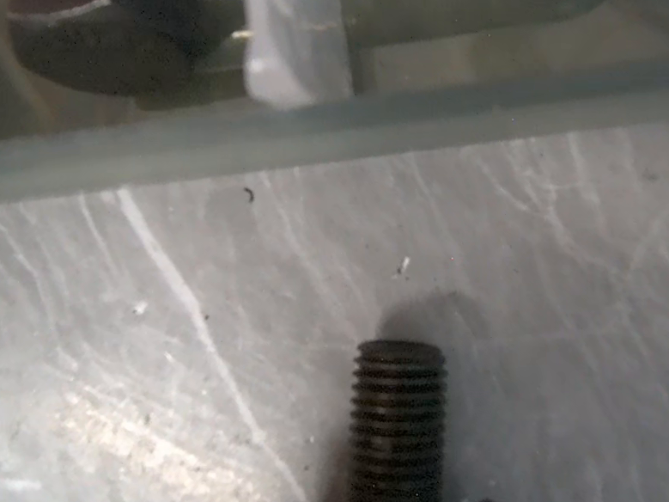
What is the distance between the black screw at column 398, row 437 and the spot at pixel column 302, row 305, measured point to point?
about 2.8 cm
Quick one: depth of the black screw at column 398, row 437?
about 8.9 cm
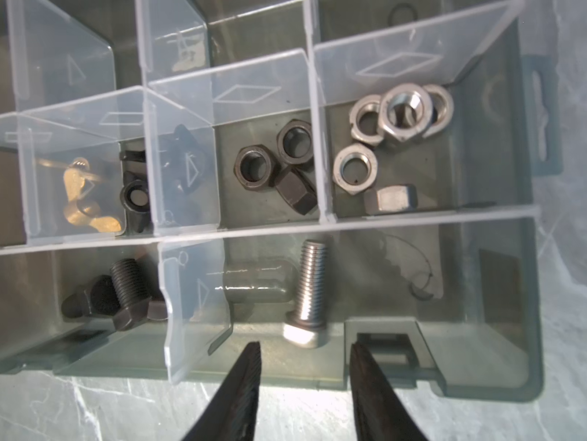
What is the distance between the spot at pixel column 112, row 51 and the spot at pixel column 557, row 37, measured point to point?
about 27.0 cm
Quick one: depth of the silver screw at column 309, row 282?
about 14.1 cm
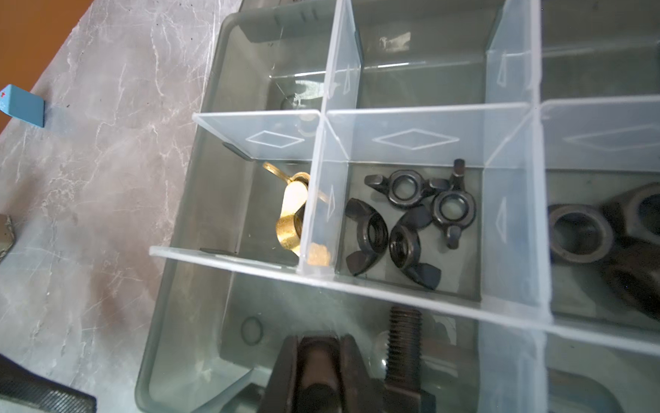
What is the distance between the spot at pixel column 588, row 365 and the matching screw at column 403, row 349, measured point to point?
about 7.5 cm
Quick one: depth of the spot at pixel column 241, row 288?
about 15.9 cm
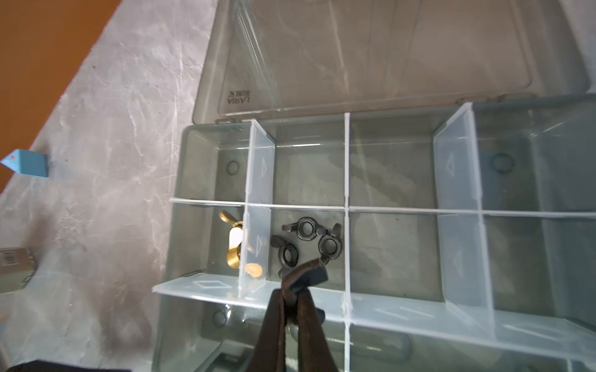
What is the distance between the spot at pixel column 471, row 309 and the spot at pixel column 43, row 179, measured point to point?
about 51.4 cm
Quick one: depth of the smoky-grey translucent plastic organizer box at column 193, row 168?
about 20.2 cm
